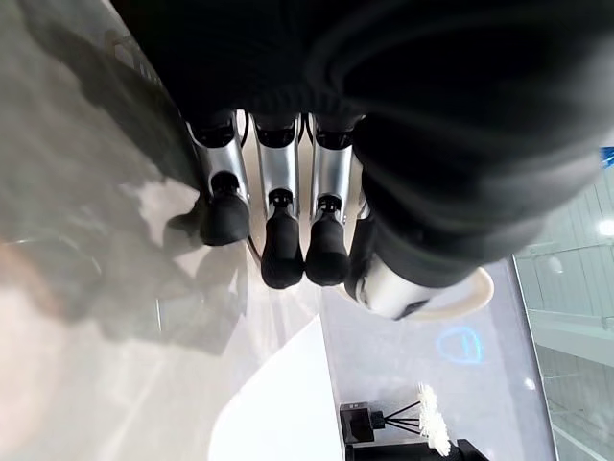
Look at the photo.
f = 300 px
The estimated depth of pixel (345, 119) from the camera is 9.9 cm.
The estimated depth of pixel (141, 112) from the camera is 9.3 cm.
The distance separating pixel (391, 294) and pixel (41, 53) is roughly 11.1 cm.
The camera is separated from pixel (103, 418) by 6.8 cm.
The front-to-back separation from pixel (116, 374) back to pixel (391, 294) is 3.1 cm.
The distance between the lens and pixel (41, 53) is 6.4 cm.
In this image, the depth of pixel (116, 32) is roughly 8.7 cm.
